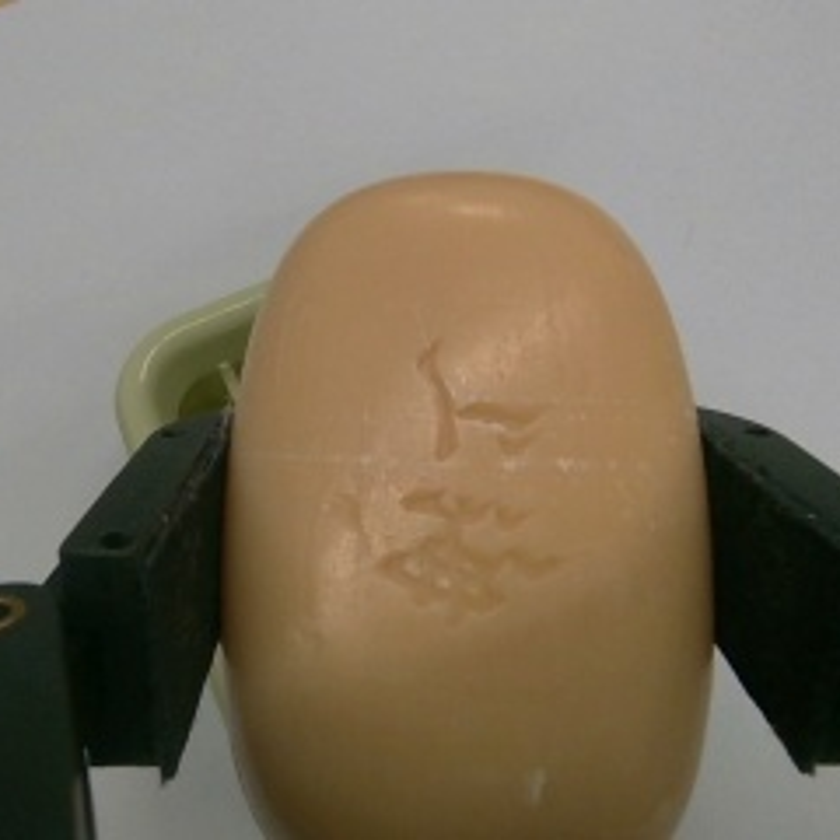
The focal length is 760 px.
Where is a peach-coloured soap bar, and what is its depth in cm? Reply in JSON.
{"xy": [470, 635], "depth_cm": 7.3}
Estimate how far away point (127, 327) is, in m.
0.208
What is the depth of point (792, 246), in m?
0.207
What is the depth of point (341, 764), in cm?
7.4
